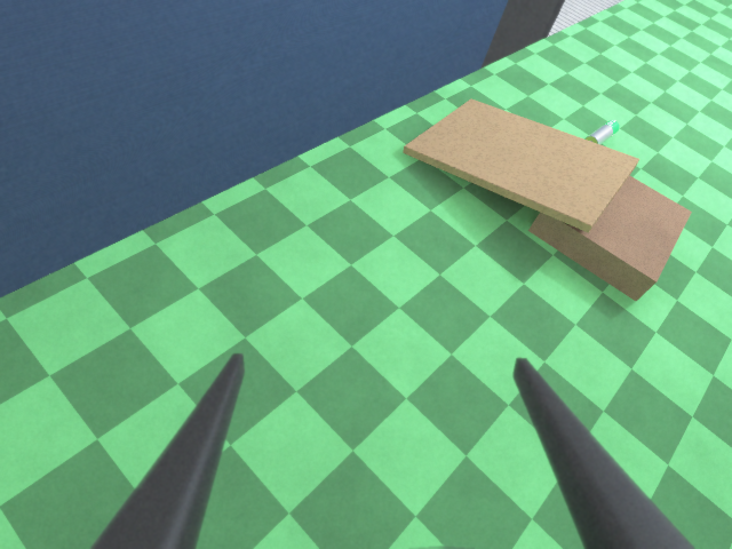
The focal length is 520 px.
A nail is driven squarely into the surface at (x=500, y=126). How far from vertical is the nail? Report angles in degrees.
approximately 11 deg
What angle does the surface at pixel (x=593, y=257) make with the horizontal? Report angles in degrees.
approximately 90 deg
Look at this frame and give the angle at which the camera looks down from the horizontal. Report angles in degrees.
approximately 50 deg
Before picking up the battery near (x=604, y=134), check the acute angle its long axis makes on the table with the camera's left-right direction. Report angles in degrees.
approximately 45 deg
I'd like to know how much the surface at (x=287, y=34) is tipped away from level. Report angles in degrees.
approximately 90 deg
